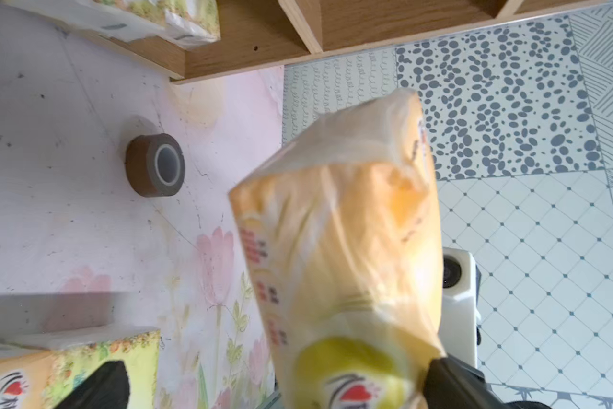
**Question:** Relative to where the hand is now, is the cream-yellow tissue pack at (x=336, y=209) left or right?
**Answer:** Right

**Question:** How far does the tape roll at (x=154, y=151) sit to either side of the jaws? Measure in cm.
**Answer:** Left 11.3 centimetres

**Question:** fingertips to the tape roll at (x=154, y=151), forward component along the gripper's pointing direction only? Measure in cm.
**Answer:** 22.0 centimetres

